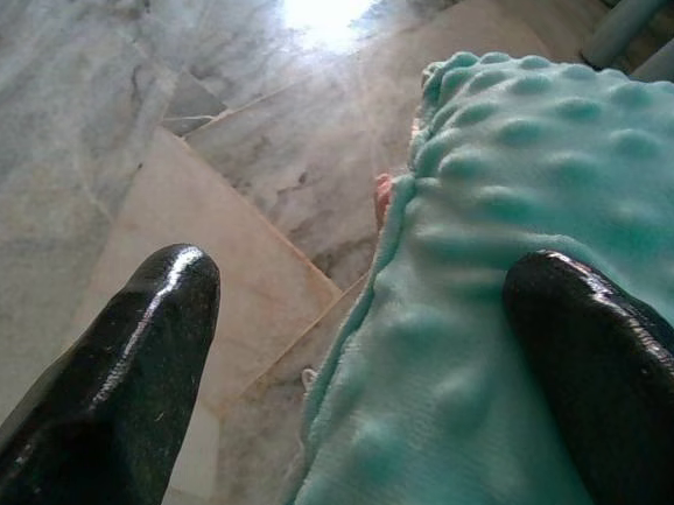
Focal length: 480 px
Between the spot at pixel (451, 397) and the spot at pixel (325, 168), how much farther out is the latter? A rough figure will do.

606 mm more distance.

Which sits closer to the camera, the spot at pixel (28, 322) or the spot at pixel (571, 233), in this frame?

That's the spot at pixel (571, 233).

Could you check if the spot at pixel (535, 330) is closer to the camera than 60 mm?

no

Is the distance from the camera to the spot at pixel (154, 144) greater than the distance to the spot at pixel (598, 125)?

yes

Determine the distance from the spot at pixel (154, 144) to the spot at pixel (598, 125). A rough figure will do.

Looks like 607 mm.

